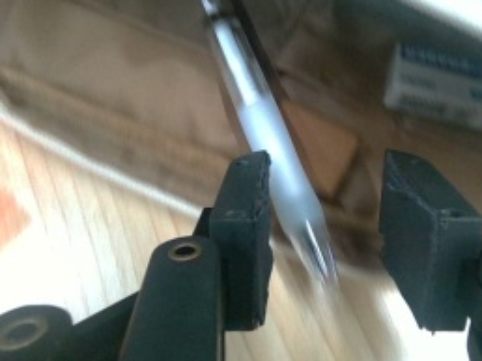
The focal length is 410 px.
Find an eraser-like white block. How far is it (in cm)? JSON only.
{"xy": [462, 85], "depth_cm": 12.3}
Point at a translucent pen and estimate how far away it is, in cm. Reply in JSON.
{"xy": [258, 113], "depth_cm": 10.9}
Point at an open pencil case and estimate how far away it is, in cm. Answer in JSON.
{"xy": [174, 113], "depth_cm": 13.7}
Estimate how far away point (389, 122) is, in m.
0.13
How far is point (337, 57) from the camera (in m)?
0.14
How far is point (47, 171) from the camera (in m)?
0.13
